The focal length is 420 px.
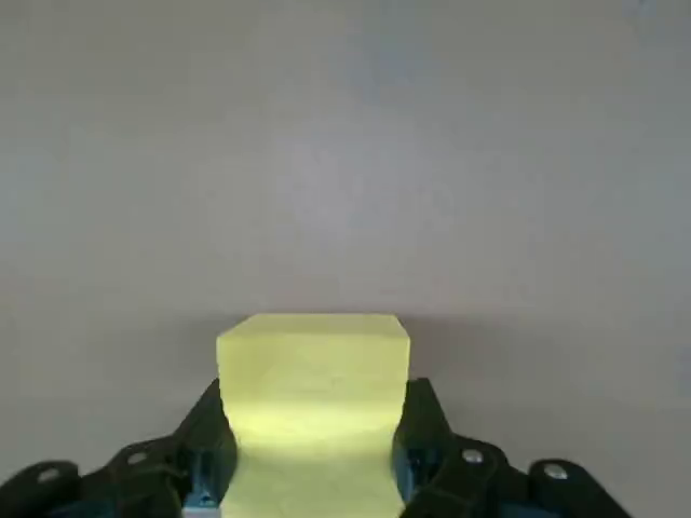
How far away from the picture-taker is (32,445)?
0.679 ft

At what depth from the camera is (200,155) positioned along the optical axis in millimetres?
204

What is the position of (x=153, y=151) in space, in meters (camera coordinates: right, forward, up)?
(-0.096, 0.204, 0.055)

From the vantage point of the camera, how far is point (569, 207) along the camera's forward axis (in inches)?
8.06

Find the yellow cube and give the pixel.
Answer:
(313, 399)

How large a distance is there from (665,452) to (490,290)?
120mm

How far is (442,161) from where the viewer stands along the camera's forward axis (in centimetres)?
20.4

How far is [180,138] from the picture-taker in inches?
8.05

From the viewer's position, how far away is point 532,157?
0.204 metres

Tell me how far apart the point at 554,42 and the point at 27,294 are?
289 mm

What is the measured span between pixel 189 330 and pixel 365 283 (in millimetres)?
90

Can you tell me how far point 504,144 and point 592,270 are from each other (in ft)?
0.250

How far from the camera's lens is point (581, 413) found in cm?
20.7

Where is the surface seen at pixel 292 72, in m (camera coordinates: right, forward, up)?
(-0.028, 0.204, 0.094)

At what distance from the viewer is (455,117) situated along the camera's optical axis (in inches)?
8.03
